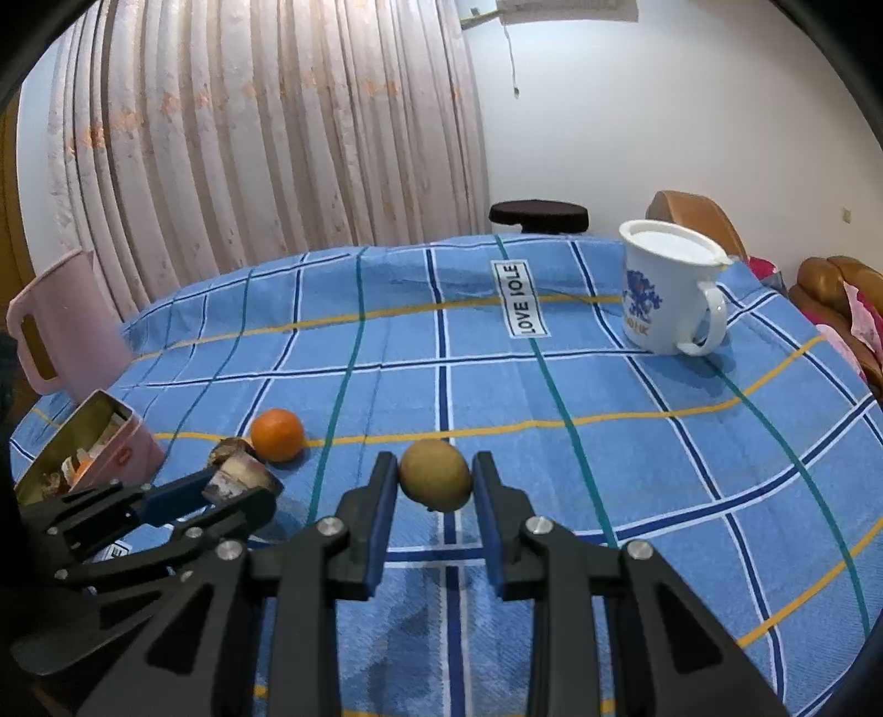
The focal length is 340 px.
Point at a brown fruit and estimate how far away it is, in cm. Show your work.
Position in the image: (434, 471)
Edges: (435, 439), (435, 510)
Size in pixels = 510 - 439 = 71 px
Actual size ≈ 2.5 cm
Depth = focal length · actual size / size in pixels = 340 · 2.5 / 71 = 12.0 cm
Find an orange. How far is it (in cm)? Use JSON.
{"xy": [277, 432], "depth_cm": 18.6}
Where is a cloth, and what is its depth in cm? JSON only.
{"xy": [691, 481], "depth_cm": 14.3}
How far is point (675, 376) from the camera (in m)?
0.21
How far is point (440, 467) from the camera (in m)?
0.11
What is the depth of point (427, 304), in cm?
32.0
